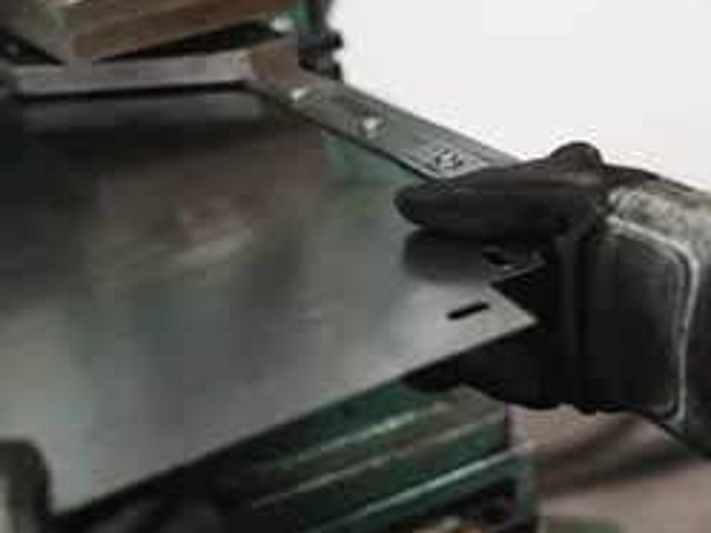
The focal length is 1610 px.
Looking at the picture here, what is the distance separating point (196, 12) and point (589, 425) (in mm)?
1317

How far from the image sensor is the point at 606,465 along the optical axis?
7.71 ft

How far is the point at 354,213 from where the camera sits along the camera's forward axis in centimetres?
99

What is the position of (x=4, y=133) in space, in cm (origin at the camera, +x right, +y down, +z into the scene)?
(-26, -10, 121)

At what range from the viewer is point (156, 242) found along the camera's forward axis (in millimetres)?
986

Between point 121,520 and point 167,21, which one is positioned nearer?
point 121,520

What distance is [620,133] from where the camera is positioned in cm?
220

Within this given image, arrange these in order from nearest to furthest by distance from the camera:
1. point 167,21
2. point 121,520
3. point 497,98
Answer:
point 121,520 → point 167,21 → point 497,98

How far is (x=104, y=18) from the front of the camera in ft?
3.73

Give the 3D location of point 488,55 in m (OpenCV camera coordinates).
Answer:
(0.17, -0.27, 2.05)

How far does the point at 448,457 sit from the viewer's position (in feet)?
3.74

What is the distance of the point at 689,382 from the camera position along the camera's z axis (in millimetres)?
883

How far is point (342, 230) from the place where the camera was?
96cm

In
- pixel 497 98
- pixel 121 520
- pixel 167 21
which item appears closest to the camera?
pixel 121 520

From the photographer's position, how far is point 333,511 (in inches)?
41.9

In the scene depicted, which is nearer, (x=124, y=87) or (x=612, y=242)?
(x=612, y=242)

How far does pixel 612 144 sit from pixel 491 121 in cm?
21

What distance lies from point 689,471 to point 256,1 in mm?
1429

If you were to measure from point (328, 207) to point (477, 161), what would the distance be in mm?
103

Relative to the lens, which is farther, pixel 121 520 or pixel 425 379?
pixel 425 379

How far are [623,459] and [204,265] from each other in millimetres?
1528

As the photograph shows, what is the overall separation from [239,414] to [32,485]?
0.12 meters

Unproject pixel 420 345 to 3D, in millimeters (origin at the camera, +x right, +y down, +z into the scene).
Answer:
(33, 40, 811)
